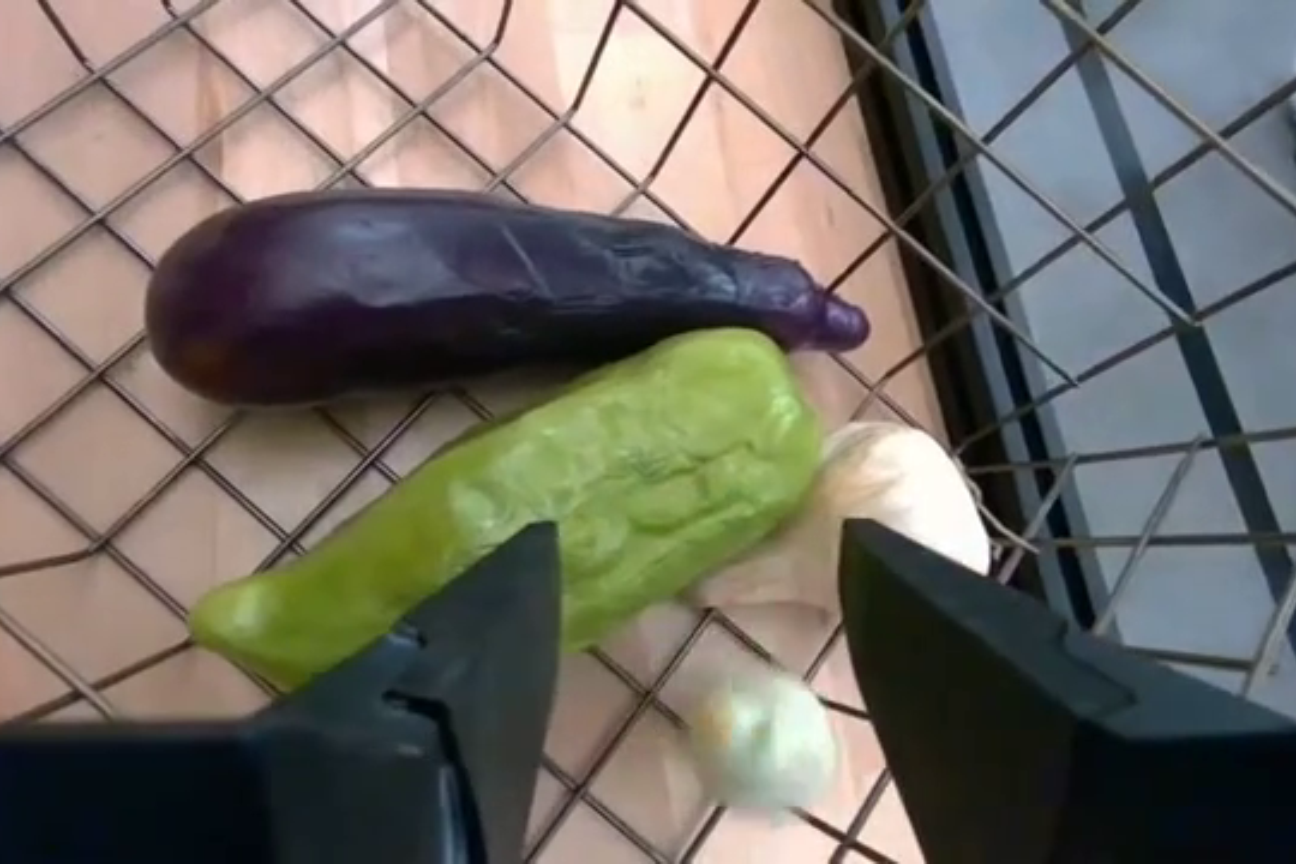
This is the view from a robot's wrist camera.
Would a gripper entering from the right border of the photo reach the purple eggplant sooner than one entering from the left border?
Answer:
No
Is the horizontal gap from the purple eggplant to the left edge bigger than half the image width?
Answer:
No
